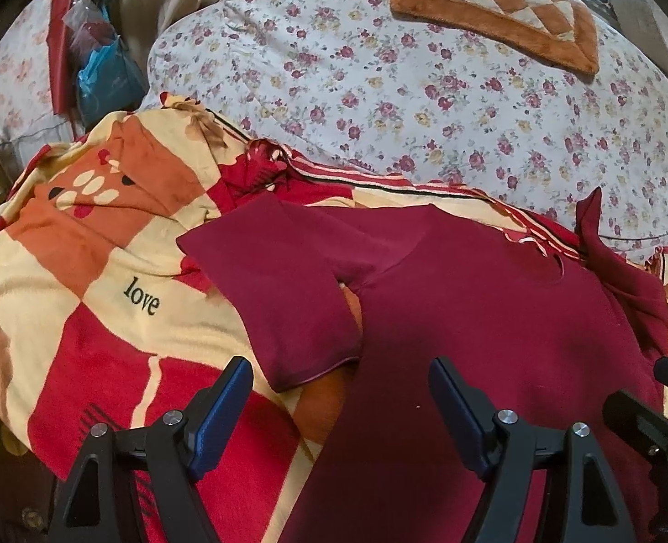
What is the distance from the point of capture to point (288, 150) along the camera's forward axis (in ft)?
1.268

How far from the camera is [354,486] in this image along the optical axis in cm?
12.6

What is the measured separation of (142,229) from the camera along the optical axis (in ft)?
0.895

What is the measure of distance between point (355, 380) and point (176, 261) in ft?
0.723

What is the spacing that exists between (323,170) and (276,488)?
40.5cm

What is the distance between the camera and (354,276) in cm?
24.1

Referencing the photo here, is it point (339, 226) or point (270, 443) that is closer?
point (270, 443)

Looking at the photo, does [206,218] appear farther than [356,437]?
Yes

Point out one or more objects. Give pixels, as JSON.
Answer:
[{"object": "orange checked mat", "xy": [500, 20]}]

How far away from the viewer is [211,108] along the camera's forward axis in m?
0.442

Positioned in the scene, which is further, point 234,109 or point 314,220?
point 234,109

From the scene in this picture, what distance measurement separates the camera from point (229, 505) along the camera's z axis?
11.7 centimetres

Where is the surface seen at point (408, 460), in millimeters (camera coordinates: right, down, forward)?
(44, 112, 135)

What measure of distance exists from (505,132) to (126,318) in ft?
1.843

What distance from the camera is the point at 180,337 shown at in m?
0.201

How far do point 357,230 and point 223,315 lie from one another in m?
0.151

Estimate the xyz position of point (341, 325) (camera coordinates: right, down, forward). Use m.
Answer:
(0.005, 0.038, 0.197)

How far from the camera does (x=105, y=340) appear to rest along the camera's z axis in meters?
0.193
